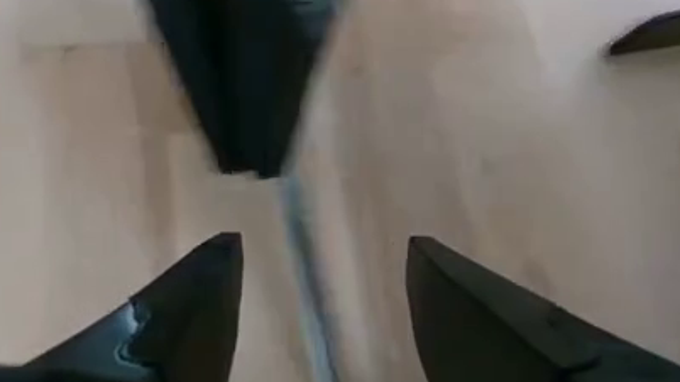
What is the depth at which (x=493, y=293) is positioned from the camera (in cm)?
8.1

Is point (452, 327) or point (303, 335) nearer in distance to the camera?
point (452, 327)

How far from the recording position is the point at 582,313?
0.169 m

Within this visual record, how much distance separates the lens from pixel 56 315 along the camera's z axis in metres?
0.138

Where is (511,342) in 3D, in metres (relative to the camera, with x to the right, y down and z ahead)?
(0.021, 0.019, 0.072)

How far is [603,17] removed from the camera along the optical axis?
0.213 metres

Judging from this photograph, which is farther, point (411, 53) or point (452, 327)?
point (411, 53)

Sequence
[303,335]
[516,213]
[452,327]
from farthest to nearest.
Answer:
[516,213] → [303,335] → [452,327]

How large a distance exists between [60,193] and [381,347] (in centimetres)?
10.0

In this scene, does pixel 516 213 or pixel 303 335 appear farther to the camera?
pixel 516 213

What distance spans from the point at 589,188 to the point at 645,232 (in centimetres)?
2.1

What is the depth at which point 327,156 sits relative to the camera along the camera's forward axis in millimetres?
170

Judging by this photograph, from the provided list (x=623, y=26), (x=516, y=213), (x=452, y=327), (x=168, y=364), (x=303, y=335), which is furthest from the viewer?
(x=623, y=26)

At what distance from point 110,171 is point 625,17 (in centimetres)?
19.3

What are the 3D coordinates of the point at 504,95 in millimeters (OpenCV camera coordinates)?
(55, -33, 191)

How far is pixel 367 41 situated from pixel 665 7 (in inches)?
4.77

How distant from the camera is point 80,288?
0.142 metres

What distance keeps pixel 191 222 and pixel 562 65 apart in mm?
140

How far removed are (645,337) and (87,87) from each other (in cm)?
18.2

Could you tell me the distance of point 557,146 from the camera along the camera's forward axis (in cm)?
18.8

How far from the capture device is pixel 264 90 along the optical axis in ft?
0.371

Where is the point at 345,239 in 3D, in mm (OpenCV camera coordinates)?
(1, 14, 162)

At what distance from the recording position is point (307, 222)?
0.162m
